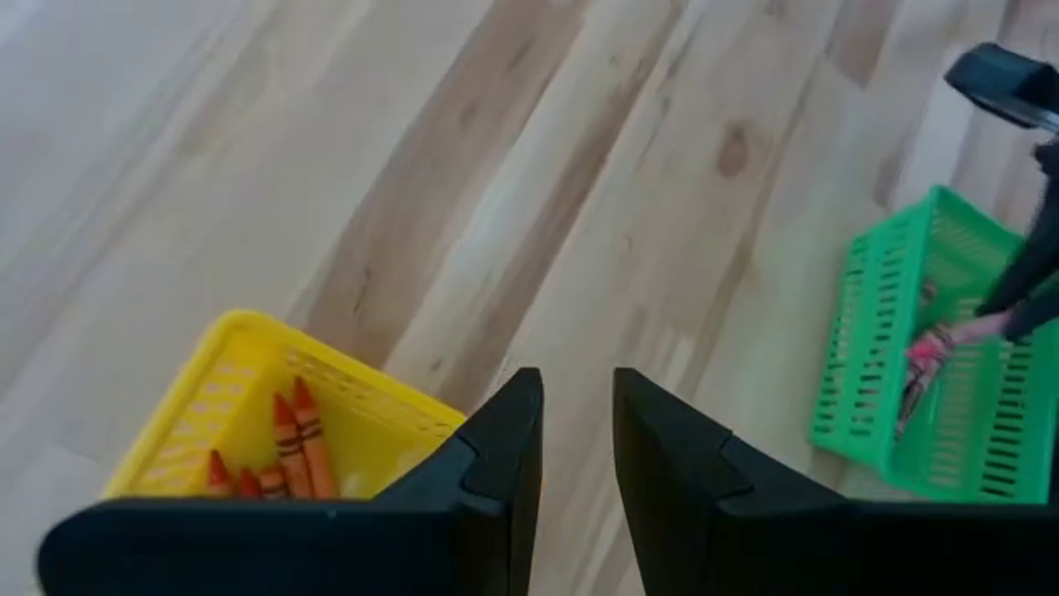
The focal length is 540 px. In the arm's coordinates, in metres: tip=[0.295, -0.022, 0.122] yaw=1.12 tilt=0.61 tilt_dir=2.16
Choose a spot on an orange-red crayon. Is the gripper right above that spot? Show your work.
Orange-red crayon: at (288, 444)
Going straight down, the gripper lands at: (455, 394)
Offset right in the image ≈ -0.066 m
Offset up in the image ≈ -0.020 m
Image right, in the arm's axes = (cos(yaw), sin(yaw)) = (cos(1.12), sin(1.12)) = (0.436, 0.900)
Image up, in the arm's axes = (-sin(yaw), cos(yaw)) = (-0.900, 0.436)
Move = offset right · image right + offset up · image up = -0.066 · (0.436, 0.900) + (-0.020) · (-0.900, 0.436) = (-0.011, -0.068) m
Goal = tip + move = (0.295, -0.022) + (-0.011, -0.068) = (0.284, -0.090) m
Distance to move = √((-0.011)² + (-0.068)²) = 0.069 m
Lined up (within 0.02 m)? 0.069 ≥ 0.02, so no
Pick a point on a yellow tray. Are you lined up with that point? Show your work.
Yellow tray: at (388, 424)
Going straight down, the gripper lands at: (455, 394)
Offset right in the image ≈ -0.028 m
Offset up in the image ≈ -0.013 m
Image right, in the arm's axes = (cos(yaw), sin(yaw)) = (cos(1.12), sin(1.12)) = (0.436, 0.900)
Image up, in the arm's axes = (-sin(yaw), cos(yaw)) = (-0.900, 0.436)
Move = offset right · image right + offset up · image up = -0.028 · (0.436, 0.900) + (-0.013) · (-0.900, 0.436) = (-0.001, -0.031) m
Goal = tip + move = (0.295, -0.022) + (-0.001, -0.031) = (0.294, -0.053) m
Distance to move = √((-0.001)² + (-0.031)²) = 0.031 m
Lined up (within 0.02 m)? 0.031 ≥ 0.02, so no
